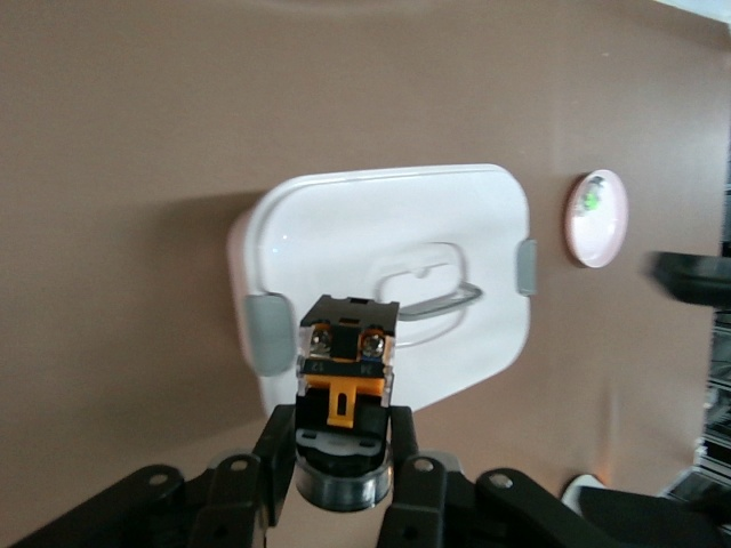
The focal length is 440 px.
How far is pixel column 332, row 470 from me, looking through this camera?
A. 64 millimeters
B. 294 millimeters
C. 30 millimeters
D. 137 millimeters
D. 137 millimeters
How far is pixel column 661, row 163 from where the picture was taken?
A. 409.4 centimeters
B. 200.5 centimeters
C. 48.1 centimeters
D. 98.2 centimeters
D. 98.2 centimeters
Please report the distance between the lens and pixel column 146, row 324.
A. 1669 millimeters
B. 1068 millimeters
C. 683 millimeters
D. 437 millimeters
D. 437 millimeters
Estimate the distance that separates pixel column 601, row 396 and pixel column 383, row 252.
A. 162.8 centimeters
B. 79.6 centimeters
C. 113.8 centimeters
B. 79.6 centimeters
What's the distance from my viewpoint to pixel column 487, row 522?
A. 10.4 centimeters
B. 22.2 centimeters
A. 10.4 centimeters
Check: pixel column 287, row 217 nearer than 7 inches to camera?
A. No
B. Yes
A. No
